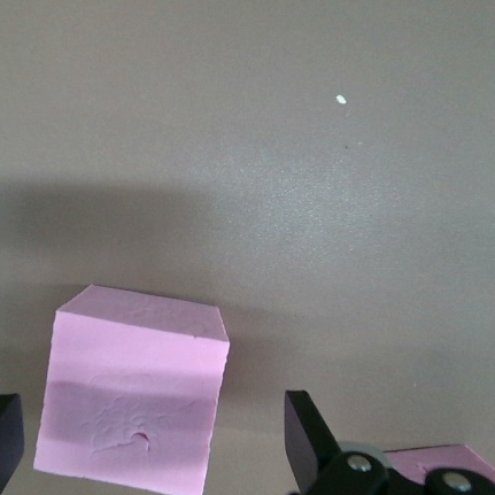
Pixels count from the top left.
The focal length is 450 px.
vertical distance from gripper axis to the pink block @ <138, 360> (tool frame)? Measure in millimetres. Answer in a sentence. In end-effector coordinates, the vertical delta from the gripper's pointing axis to the pink block @ <138, 360> is 17 mm up.
